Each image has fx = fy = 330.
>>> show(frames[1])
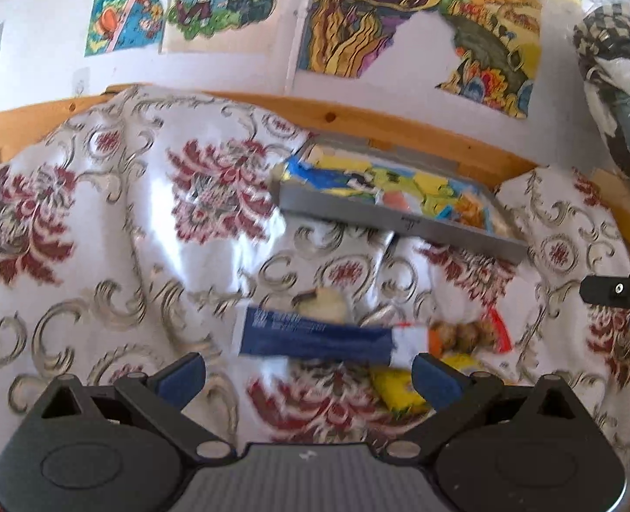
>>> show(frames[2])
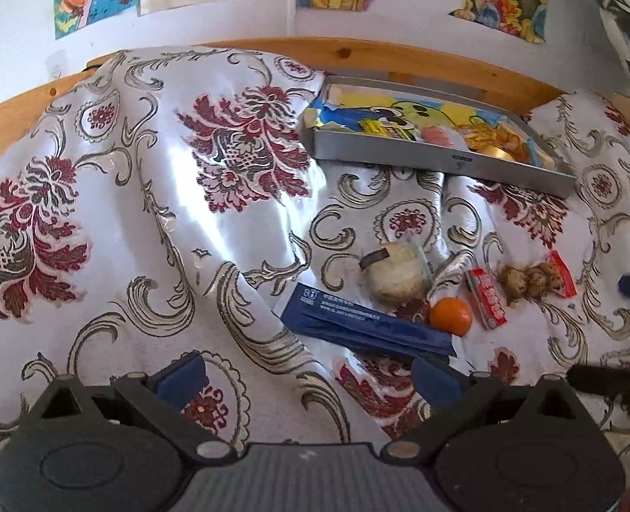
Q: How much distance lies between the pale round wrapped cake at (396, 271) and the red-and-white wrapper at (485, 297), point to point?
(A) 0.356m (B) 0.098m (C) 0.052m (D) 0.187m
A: (B)
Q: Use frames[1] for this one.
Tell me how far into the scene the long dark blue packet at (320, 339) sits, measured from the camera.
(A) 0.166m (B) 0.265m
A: (B)
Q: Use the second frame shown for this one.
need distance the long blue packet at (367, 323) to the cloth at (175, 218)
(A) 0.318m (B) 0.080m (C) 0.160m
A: (C)
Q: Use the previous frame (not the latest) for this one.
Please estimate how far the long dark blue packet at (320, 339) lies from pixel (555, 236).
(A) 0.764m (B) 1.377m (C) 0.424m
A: (C)
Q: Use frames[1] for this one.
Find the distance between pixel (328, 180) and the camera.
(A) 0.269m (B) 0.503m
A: (B)
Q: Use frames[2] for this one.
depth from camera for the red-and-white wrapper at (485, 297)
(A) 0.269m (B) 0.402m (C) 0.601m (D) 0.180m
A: (A)
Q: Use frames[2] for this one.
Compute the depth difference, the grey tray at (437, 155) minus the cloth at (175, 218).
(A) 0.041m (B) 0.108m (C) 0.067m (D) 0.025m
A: (B)
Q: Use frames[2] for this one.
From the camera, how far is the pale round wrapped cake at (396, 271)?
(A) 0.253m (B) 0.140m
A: (A)
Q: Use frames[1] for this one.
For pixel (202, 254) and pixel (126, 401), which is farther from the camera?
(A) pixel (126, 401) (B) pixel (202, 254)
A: (B)
